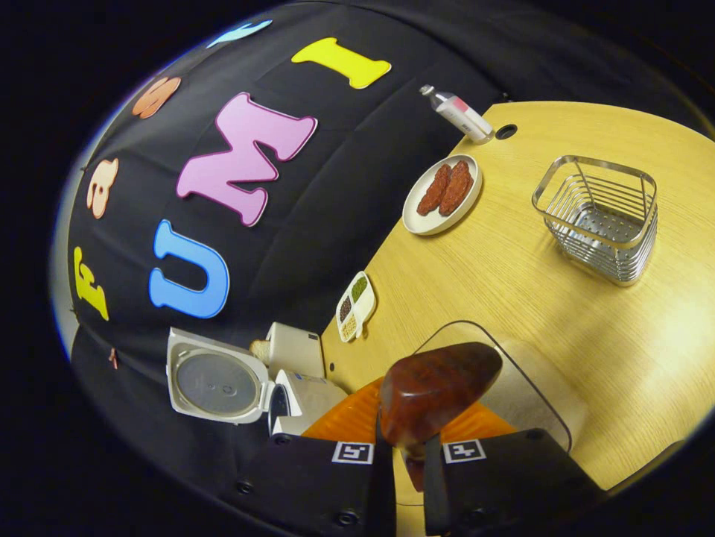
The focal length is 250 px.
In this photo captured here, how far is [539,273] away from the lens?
20.7 cm

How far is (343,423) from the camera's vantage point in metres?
0.086

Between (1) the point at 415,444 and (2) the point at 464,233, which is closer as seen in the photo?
(1) the point at 415,444

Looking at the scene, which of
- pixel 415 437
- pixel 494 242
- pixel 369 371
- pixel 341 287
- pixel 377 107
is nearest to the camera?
pixel 415 437

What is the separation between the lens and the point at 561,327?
0.161m

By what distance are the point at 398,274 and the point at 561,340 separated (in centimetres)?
34.2

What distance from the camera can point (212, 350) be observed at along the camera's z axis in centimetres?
37.2

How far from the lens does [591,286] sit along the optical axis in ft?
0.471

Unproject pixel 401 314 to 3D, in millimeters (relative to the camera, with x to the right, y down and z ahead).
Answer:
(77, 92, 409)

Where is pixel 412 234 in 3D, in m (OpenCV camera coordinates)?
(0.114, -0.081, 0.483)

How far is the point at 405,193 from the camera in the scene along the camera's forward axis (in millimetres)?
633

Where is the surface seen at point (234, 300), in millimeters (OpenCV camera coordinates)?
(-394, 110, 678)

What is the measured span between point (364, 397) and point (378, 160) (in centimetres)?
62.1

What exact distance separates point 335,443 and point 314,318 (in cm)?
72.4

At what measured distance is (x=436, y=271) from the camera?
37.4 cm

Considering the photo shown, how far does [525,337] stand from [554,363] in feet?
0.161

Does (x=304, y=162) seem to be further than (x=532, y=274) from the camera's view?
Yes

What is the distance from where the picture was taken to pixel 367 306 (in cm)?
50.4

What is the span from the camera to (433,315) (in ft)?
1.109

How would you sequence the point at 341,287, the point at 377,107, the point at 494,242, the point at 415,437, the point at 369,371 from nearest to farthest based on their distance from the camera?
the point at 415,437
the point at 494,242
the point at 369,371
the point at 377,107
the point at 341,287

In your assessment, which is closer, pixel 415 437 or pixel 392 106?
pixel 415 437

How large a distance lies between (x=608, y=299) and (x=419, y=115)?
2.198 ft

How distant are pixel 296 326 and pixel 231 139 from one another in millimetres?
682
